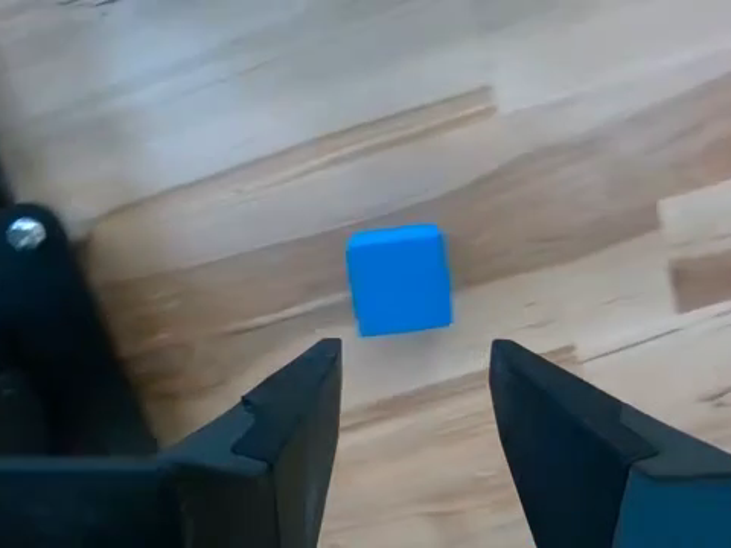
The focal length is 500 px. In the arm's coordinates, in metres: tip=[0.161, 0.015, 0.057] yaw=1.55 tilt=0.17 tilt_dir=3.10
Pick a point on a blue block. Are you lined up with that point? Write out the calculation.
Blue block: at (395, 256)
Going straight down, the gripper lands at: (412, 314)
Error right in the picture ≈ -0.005 m
Error up in the picture ≈ 0.018 m
Picture right, in the arm's axes = (cos(yaw), sin(yaw)) = (cos(1.55), sin(1.55)) = (0.021, 1.000)
Picture up, in the arm's axes = (-sin(yaw), cos(yaw)) = (-1.000, 0.021)
Move = error right × picture right + error up × picture up = -0.005 × (0.021, 1.000) + 0.018 × (-1.000, 0.021) = (-0.018, -0.005) m
Target = tip + move = (0.161, 0.015) + (-0.018, -0.005) = (0.143, 0.010) m
Distance to move = √((-0.018)² + (-0.005)²) = 0.019 m
Lined up (within 0.02 m)? 0.019 < 0.02, so yes
